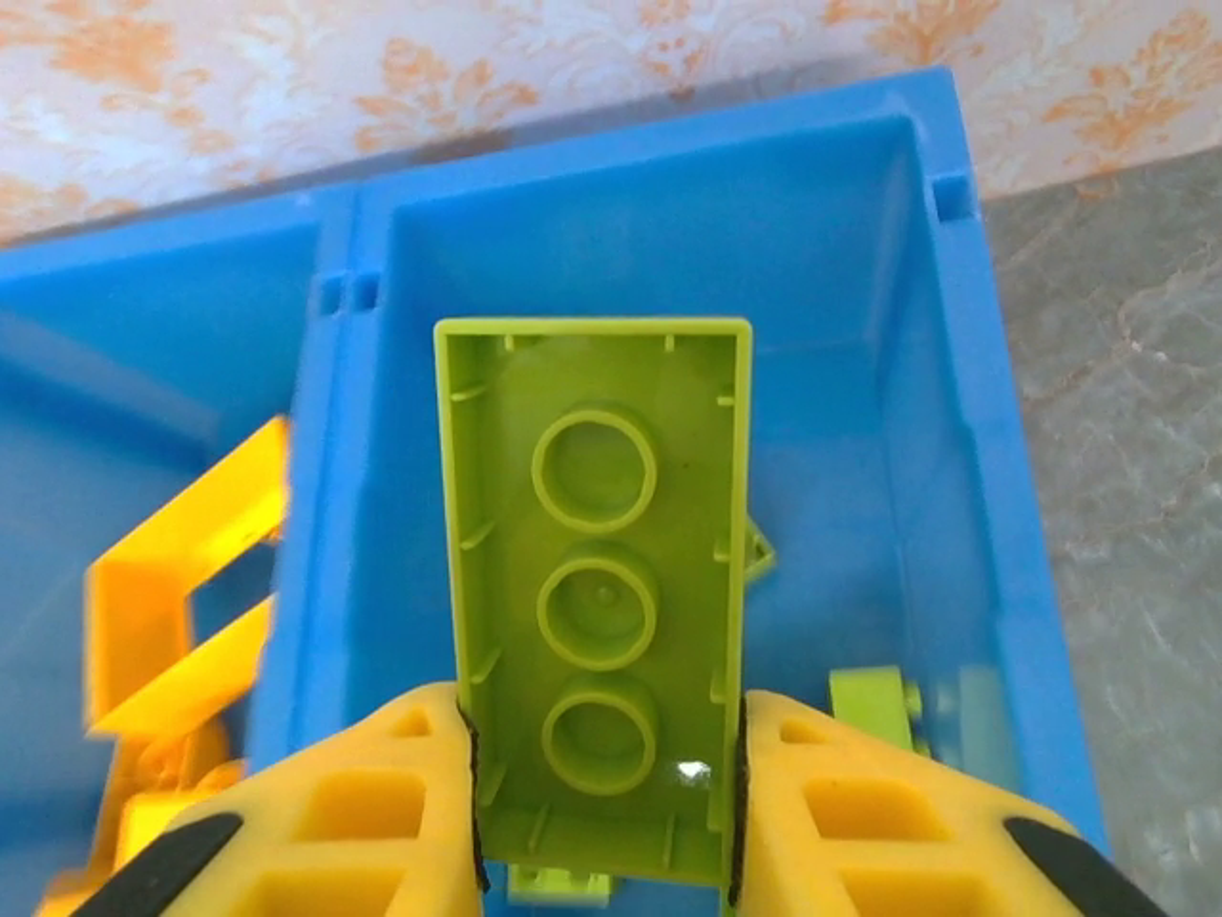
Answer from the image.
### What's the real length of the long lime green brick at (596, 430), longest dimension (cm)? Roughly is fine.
approx. 6 cm

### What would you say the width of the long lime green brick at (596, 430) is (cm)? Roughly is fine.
approx. 3 cm

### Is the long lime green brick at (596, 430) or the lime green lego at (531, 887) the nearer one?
the long lime green brick

